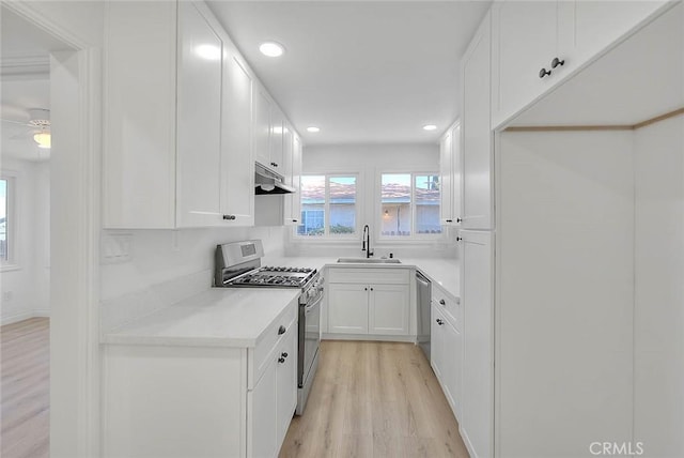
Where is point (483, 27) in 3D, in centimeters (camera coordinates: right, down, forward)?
(72, -103, 161)

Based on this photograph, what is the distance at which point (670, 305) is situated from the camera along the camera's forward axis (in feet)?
4.08

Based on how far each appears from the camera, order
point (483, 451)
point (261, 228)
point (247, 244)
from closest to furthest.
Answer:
point (483, 451), point (247, 244), point (261, 228)

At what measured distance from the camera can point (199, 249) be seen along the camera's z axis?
2088 millimetres

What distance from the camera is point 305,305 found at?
7.04 feet

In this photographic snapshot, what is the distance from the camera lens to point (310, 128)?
3.59 metres

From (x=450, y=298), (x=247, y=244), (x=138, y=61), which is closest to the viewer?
(x=138, y=61)

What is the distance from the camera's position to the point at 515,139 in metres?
1.46

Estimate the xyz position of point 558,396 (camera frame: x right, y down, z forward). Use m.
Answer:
(1.00, 0.77, 1.46)

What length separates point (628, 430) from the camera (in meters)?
1.41

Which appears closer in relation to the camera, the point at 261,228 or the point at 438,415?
the point at 438,415

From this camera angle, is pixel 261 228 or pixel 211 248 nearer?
pixel 211 248

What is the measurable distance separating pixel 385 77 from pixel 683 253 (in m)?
1.90

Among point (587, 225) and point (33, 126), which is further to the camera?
point (33, 126)

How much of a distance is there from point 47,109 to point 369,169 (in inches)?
134

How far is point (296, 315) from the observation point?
81.8 inches

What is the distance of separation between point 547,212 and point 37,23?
2.09 metres

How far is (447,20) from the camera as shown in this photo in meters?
1.67

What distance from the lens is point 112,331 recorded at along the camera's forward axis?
4.33 ft

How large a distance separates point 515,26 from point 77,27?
1.69m

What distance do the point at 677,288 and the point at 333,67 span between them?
83.4 inches

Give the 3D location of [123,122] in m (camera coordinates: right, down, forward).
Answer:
(-0.89, -0.43, 1.29)

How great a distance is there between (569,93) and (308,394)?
244 cm
